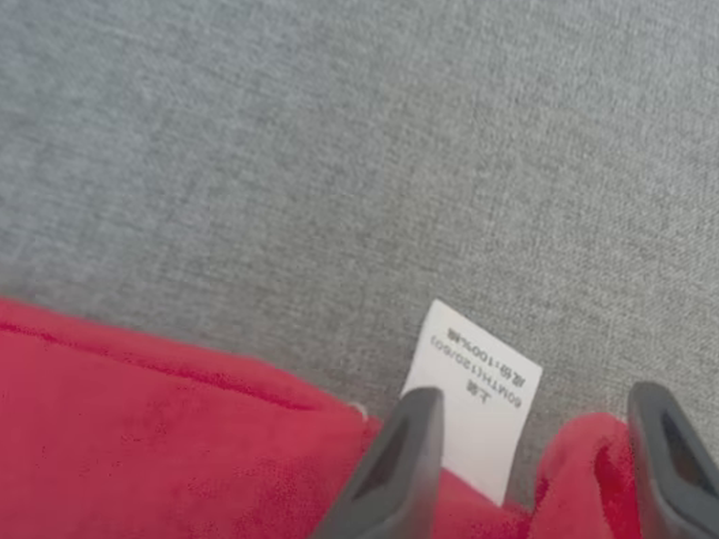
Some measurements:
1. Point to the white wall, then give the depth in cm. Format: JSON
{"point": null, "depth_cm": null}
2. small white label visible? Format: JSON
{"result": true}
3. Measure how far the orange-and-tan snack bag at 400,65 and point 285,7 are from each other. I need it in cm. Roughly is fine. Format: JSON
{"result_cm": null}
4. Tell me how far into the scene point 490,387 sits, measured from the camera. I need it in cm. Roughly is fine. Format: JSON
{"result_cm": 13}
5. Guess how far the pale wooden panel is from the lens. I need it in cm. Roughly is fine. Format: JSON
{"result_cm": null}
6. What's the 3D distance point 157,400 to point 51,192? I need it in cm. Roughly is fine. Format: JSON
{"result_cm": 4}
